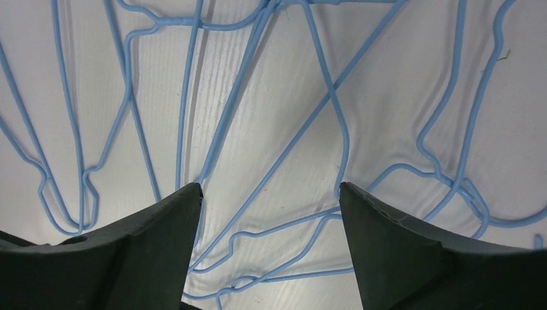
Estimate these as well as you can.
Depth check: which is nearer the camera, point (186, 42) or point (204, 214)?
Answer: point (186, 42)
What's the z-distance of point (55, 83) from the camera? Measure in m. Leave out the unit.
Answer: 0.227
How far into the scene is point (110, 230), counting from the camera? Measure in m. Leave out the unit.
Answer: 0.083
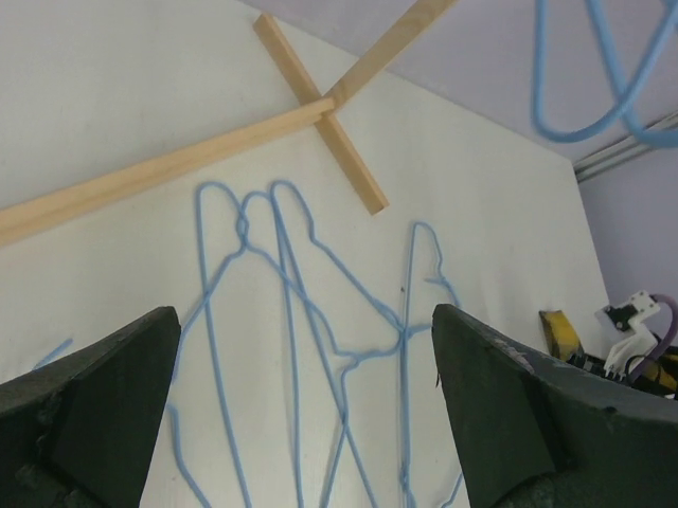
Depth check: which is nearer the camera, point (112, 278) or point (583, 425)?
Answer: point (583, 425)
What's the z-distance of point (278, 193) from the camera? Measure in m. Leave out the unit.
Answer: 0.484
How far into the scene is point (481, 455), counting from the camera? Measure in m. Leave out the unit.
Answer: 0.109
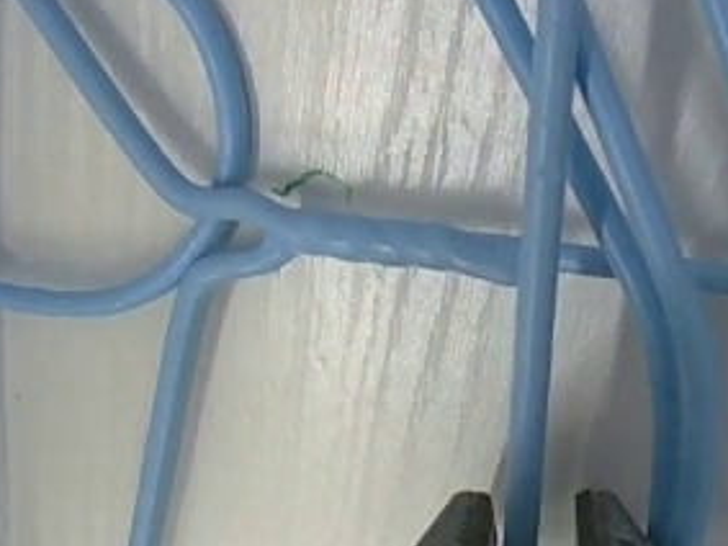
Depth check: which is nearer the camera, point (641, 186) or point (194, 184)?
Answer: point (641, 186)
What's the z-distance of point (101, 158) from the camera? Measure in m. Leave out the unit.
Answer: 0.157
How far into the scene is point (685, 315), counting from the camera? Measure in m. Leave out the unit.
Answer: 0.126
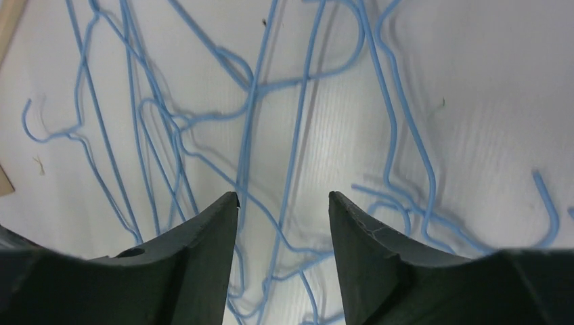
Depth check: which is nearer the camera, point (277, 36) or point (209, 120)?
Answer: point (277, 36)
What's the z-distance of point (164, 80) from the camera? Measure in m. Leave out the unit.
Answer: 0.289
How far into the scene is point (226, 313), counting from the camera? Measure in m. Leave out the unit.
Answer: 0.340
